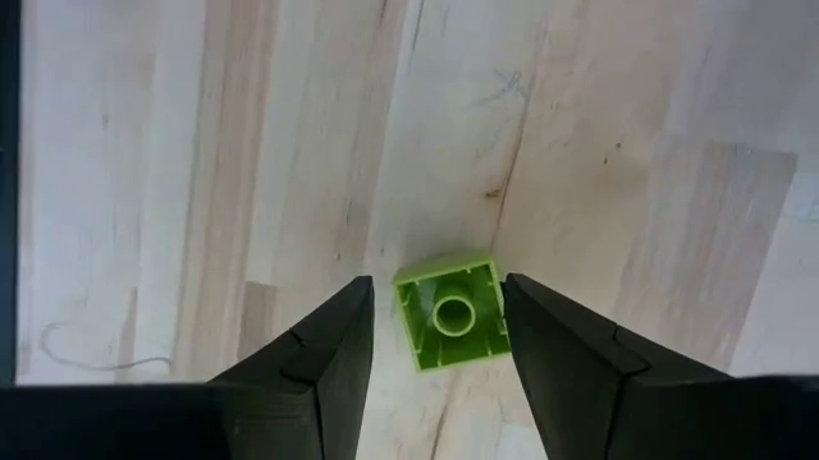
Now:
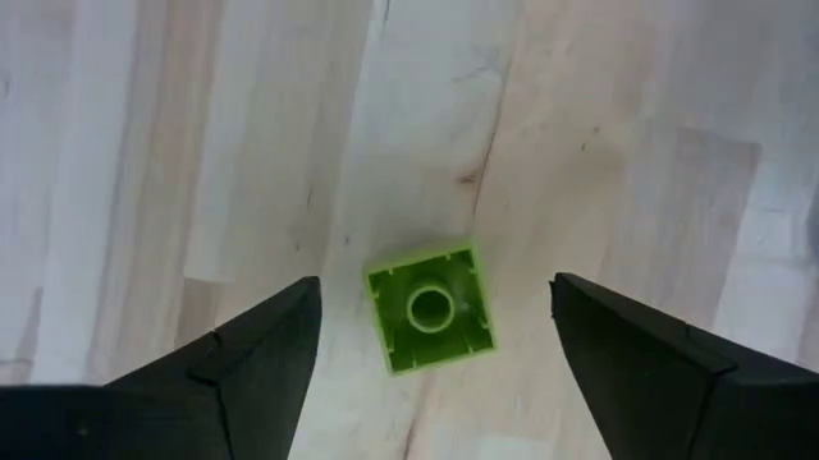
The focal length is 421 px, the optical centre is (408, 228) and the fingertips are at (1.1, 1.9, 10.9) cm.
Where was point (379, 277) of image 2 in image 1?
[408, 287]
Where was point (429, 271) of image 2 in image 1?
[452, 282]
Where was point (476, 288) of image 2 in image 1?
[495, 298]
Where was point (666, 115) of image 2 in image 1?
[690, 130]
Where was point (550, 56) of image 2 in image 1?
[572, 76]
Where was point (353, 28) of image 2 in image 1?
[385, 58]
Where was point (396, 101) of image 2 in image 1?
[425, 124]
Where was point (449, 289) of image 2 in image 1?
[470, 299]
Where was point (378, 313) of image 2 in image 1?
[406, 319]
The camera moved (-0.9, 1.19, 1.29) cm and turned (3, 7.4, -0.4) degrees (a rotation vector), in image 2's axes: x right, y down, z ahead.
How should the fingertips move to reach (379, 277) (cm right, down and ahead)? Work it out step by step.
In image 1: (408, 287)
Lens distortion: small
Without the rotation = (408, 287) rotated by (-3, -7.4, 0.4) degrees = (353, 310)
Shift in y = 310 - 277 = 33 px
Pixels from centre = 310 - 228 = 82 px
Depth = (focal length * move down - pixels from centre * move ahead) / shift = (421 * 1.19 - 82 * 1.29) / 33 = (500.99 - 105.78) / 33 = 395.21 / 33 = 12.0 cm
Right of the camera = (x - centre x) * depth / focal length = (379 - 408) * 12.0 / 421 = -0.8 cm
Down from the camera = (y - centre y) * depth / focal length = (277 - 228) * 12.0 / 421 = 1.4 cm
From the fingertips = (right, down, depth) - fingertips = (-0.8, 1.4, 12.0) - (1.1, 1.9, 10.9) = (-1.9, -0.5, 1.1) cm
Between the fingers? maybe
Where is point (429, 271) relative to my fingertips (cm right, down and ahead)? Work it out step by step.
In image 1: (452, 282)
Lens distortion: small
Without the rotation = (452, 282) rotated by (-3, -7.4, 0.4) degrees = (397, 304)
Shift in y = 304 - 271 = 33 px
Pixels from centre = 304 - 228 = 76 px
Depth = (focal length * move down - pixels from centre * move ahead) / shift = (421 * 1.19 - 76 * 1.29) / 33 = (500.99 - 98.04) / 33 = 402.95 / 33 = 12.2 cm
Right of the camera = (x - centre x) * depth / focal length = (429 - 408) * 12.2 / 421 = 0.6 cm
Down from the camera = (y - centre y) * depth / focal length = (271 - 228) * 12.2 / 421 = 1.2 cm
From the fingertips = (right, down, depth) - fingertips = (0.6, 1.2, 12.2) - (1.1, 1.9, 10.9) = (-0.5, -0.7, 1.3) cm
Between the fingers? maybe
